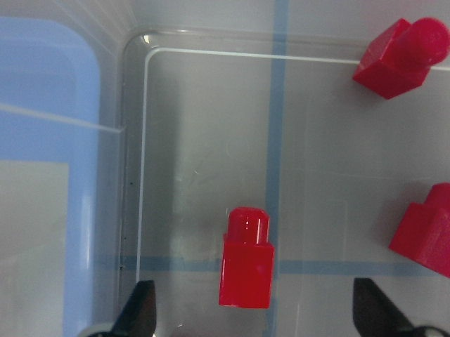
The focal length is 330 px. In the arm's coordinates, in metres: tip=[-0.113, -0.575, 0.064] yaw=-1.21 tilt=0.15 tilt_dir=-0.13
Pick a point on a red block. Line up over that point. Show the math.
Red block: at (246, 262)
Going straight down, the gripper lands at: (244, 268)
Offset right in the image ≈ 0.000 m
Offset up in the image ≈ 0.004 m
Image right, in the arm's axes = (cos(yaw), sin(yaw)) = (cos(-1.21), sin(-1.21)) = (0.353, -0.936)
Image up, in the arm's axes = (-sin(yaw), cos(yaw)) = (0.936, 0.353)
Move = offset right × image right + offset up × image up = 0.000 × (0.353, -0.936) + 0.004 × (0.936, 0.353) = (0.004, 0.001) m
Goal = tip + move = (-0.113, -0.575) + (0.004, 0.001) = (-0.109, -0.574) m
Distance to move = √(0.004² + 0.001²) = 0.004 m
Lined up before moving (within 0.02 m)? 0.004 < 0.02, so yes
